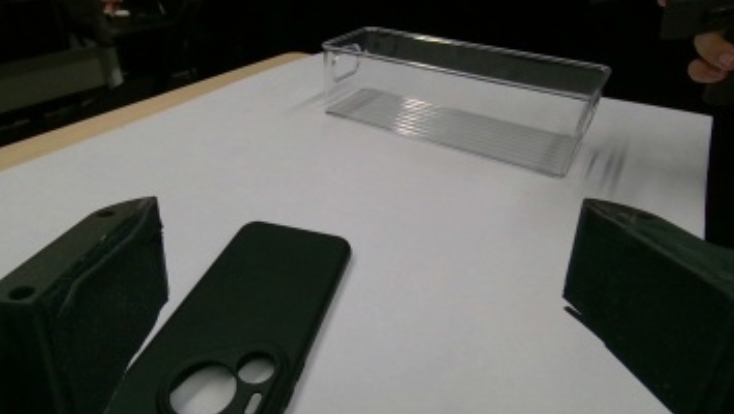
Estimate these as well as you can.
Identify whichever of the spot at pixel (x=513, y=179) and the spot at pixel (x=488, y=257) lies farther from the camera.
spot at pixel (x=513, y=179)
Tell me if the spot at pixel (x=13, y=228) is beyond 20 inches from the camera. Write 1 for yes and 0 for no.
0
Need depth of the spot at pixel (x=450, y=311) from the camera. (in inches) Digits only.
10.3
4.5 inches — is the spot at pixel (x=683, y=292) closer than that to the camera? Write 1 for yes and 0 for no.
1
